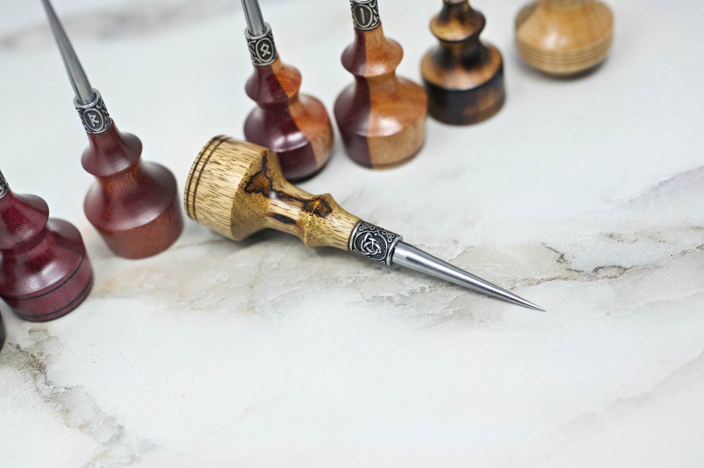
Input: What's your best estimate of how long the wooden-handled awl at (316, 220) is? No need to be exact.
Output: 125 mm
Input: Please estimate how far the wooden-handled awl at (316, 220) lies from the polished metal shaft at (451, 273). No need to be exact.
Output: 48 mm
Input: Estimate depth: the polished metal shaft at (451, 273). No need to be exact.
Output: 364 mm
